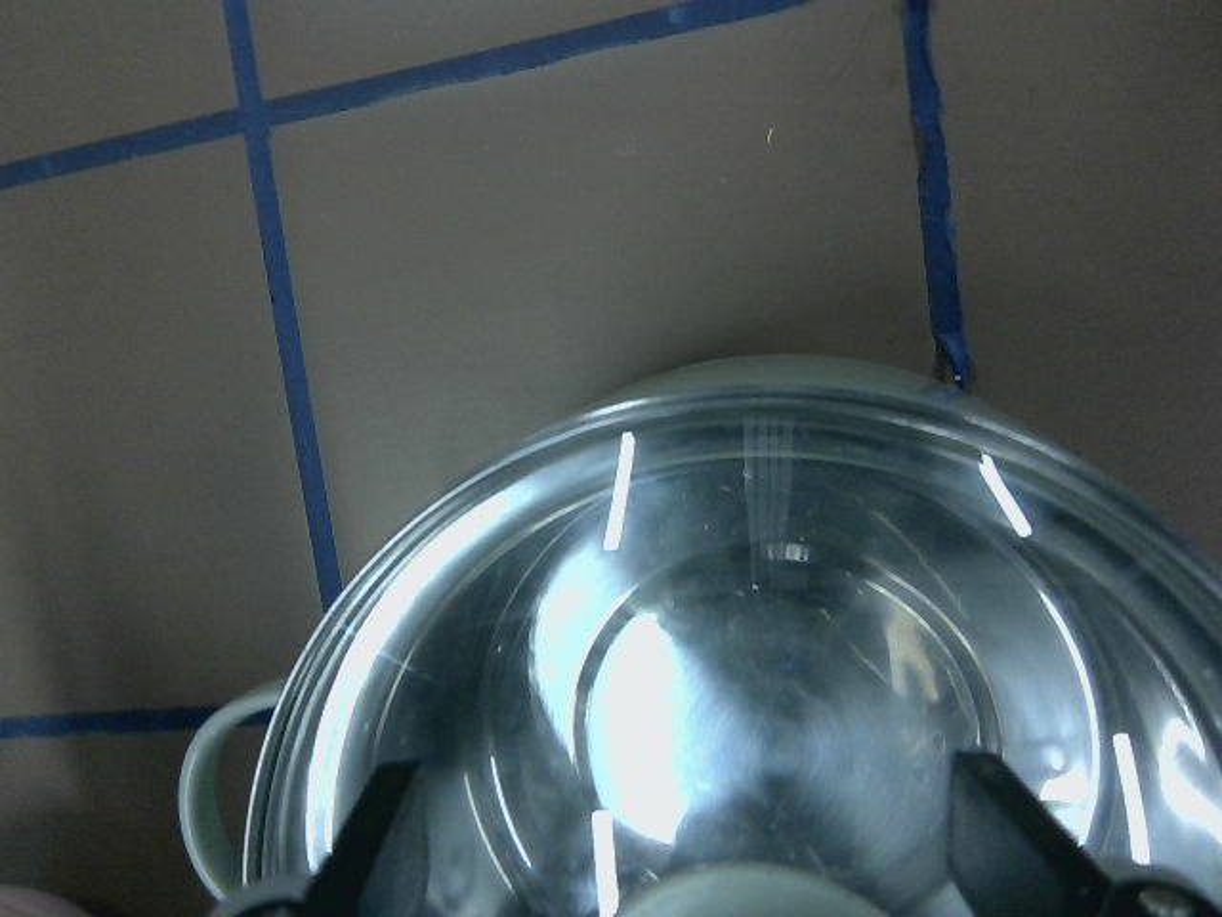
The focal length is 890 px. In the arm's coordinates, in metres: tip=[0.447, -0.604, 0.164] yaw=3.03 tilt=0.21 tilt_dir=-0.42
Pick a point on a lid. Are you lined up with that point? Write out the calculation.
Lid: at (711, 629)
Spot straight below the gripper: (734, 618)
Gap right in the picture ≈ -0.008 m
Gap up in the picture ≈ -0.004 m
Picture right, in the arm's axes = (cos(yaw), sin(yaw)) = (cos(3.03), sin(3.03)) = (-0.994, 0.111)
Picture up, in the arm's axes = (-sin(yaw), cos(yaw)) = (-0.111, -0.994)
Move = gap right × picture right + gap up × picture up = -0.008 × (-0.994, 0.111) + (-0.004) × (-0.111, -0.994) = (0.008, 0.003) m
Goal = tip + move = (0.447, -0.604) + (0.008, 0.003) = (0.455, -0.601) m
Length of the move = √(0.008² + 0.003²) = 0.009 m
Lined up (within 0.02 m)? 0.009 < 0.02, so yes
